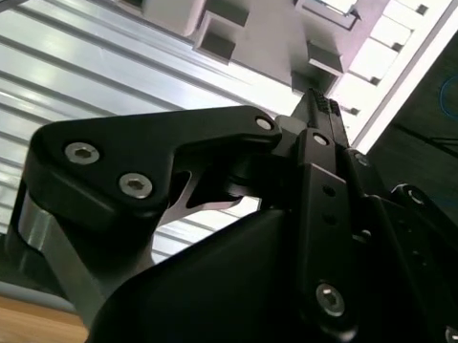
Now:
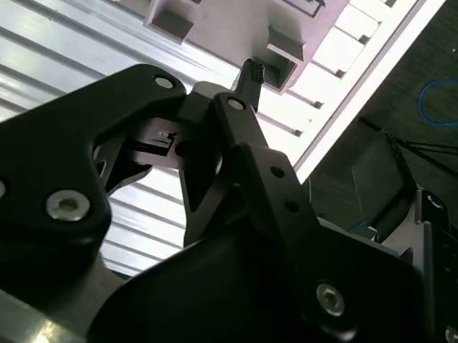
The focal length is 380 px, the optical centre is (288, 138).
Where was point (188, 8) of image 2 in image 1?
[233, 30]
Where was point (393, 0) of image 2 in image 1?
[424, 8]
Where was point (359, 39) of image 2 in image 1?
[392, 47]
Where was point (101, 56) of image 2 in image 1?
[148, 79]
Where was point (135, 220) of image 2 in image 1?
[181, 230]
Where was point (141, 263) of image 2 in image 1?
hidden
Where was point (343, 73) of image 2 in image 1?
[378, 80]
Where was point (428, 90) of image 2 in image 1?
[449, 84]
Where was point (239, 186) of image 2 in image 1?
moved
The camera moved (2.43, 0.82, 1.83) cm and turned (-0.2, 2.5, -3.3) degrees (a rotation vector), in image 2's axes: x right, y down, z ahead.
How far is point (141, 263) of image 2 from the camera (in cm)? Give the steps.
Match in image 1: hidden, so can't triangulate
Estimated depth ≈ 53.2 cm
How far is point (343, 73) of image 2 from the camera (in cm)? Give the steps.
Match in image 1: (378, 80)
Lens distortion: small
Without the rotation = (378, 80) rotated by (0.2, -2.5, 3.3) degrees = (364, 84)
Disparity in x = 364 - 343 = 21 px
Pixels from centre = 364 - 288 = 76 px
Depth = (focal length · move right - pixels from centre · move ahead) / disparity = (380 · 2.43 - 76 · 1.83) / 21 = (923.4 - 139.08) / 21 = 784.32 / 21 = 37.3 cm
